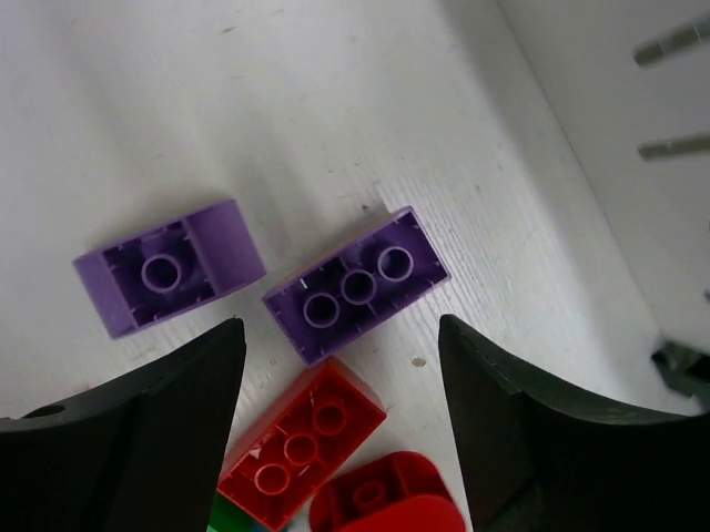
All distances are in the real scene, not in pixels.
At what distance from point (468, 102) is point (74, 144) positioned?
0.15 metres

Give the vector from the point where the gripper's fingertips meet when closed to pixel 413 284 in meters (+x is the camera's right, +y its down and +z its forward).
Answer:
(0.027, -0.013, 0.019)

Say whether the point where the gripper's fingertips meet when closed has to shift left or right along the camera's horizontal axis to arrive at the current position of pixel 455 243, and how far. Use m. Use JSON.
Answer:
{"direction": "right", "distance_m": 0.047}

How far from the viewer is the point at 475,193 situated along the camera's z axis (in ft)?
0.61

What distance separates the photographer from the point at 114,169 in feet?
0.54

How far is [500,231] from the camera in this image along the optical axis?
189mm

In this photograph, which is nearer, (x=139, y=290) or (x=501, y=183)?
(x=139, y=290)

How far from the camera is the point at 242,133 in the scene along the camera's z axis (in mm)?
170

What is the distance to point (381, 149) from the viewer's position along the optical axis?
17.7 centimetres

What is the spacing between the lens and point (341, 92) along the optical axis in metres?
0.17

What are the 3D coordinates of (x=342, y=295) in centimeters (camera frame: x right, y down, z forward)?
(-0.6, 1.0, 16.3)

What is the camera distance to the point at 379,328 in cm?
18.7

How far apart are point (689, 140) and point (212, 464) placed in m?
0.17

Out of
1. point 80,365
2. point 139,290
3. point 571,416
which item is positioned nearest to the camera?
point 571,416

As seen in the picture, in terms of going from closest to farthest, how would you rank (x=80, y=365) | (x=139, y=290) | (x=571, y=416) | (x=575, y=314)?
(x=571, y=416) < (x=139, y=290) < (x=80, y=365) < (x=575, y=314)

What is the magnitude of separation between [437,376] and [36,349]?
164mm

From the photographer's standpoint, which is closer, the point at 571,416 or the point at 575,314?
the point at 571,416

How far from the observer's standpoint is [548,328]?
0.20m

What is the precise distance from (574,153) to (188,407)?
0.18 m

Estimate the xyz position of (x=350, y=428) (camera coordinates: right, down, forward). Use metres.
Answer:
(-0.003, 0.062, 0.169)

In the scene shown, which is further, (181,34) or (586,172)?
(586,172)

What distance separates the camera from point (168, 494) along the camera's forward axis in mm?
88

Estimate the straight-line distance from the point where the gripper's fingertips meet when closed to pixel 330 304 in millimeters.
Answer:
16

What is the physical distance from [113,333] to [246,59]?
11.3 centimetres

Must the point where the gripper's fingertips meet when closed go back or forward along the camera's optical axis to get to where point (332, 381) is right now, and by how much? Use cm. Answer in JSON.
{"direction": "forward", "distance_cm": 2.0}

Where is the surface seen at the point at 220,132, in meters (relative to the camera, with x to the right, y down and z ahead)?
(-0.053, -0.053, 0.168)

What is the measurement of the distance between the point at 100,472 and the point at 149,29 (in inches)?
6.19
